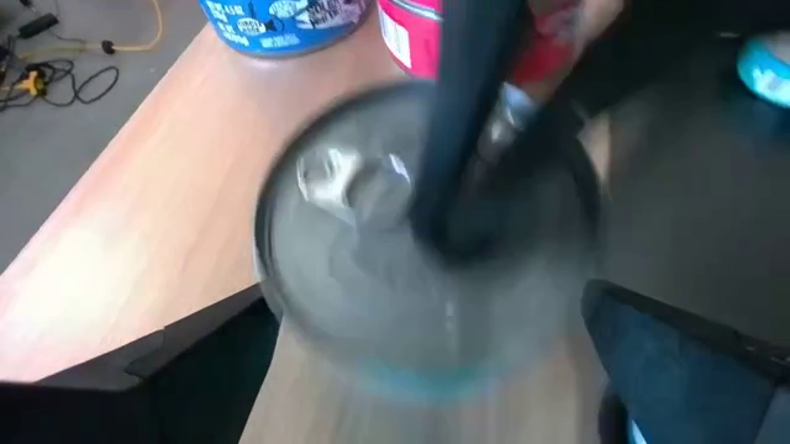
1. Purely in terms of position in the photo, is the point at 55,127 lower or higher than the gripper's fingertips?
Higher.
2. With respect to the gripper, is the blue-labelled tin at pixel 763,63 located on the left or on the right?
Right.
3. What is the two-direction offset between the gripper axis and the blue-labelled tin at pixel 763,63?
Right: 273 millimetres; up: 69 millimetres.
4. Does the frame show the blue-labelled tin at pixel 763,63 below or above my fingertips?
Above.
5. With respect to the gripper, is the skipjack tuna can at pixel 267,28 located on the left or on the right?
Left.
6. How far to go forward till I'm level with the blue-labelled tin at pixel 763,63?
238 millimetres.
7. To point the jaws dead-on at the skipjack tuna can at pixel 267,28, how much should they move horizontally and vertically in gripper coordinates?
Left: 67 millimetres; up: 77 millimetres.
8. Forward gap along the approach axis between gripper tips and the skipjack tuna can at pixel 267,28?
92 millimetres.
